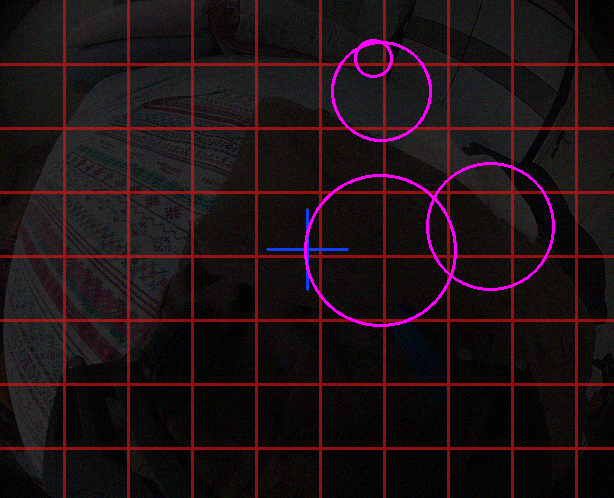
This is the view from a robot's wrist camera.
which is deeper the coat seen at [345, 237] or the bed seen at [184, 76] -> The bed
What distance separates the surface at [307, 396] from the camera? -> Roughly 9.2 centimeters
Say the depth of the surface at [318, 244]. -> Roughly 12.8 centimeters
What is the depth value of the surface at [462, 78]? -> Roughly 126.7 centimeters
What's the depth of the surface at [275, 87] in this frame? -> Roughly 46.3 centimeters
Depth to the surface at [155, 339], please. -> Roughly 7.2 centimeters
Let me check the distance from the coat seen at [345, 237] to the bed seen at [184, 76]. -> Roughly 64.1 centimeters
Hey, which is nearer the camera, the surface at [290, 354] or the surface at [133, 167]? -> The surface at [290, 354]
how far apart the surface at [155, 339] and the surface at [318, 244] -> Roughly 9.2 centimeters
